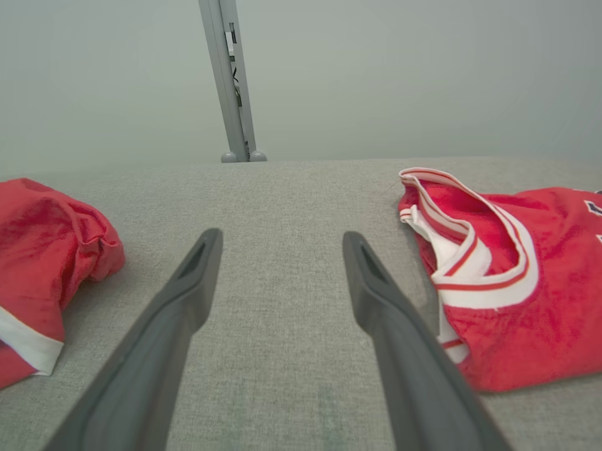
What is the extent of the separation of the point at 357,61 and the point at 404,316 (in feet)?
1.958

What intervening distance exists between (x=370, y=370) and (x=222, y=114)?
0.615 meters

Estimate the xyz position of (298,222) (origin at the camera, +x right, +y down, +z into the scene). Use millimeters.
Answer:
(-3, -4, 284)

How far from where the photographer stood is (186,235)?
10.86 inches

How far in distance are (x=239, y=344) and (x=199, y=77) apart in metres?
0.585

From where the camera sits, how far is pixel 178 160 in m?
0.728

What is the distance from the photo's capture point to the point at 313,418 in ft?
0.520

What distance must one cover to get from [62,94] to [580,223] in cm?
90.3

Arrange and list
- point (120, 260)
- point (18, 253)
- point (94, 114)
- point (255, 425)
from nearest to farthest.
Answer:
point (255, 425), point (18, 253), point (120, 260), point (94, 114)

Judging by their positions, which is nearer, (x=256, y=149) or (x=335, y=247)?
(x=335, y=247)

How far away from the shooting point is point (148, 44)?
0.571 m

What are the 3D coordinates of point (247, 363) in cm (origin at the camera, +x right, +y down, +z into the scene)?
(-3.2, 8.2, 18.1)

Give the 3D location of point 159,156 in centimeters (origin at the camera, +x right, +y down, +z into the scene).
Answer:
(-34.8, -17.1, 72.9)

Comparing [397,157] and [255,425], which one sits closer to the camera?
[255,425]

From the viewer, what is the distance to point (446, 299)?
0.169 m

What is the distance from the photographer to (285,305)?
210 millimetres

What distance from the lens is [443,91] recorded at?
1.917ft

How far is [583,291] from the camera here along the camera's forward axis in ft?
0.607

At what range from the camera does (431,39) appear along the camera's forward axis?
1.748ft

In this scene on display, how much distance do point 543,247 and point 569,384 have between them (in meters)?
0.085

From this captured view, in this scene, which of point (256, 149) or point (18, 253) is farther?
point (256, 149)

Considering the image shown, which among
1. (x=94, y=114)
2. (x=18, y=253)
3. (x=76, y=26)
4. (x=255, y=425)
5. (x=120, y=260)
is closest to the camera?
(x=255, y=425)

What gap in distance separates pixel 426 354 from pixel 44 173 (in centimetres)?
56.4
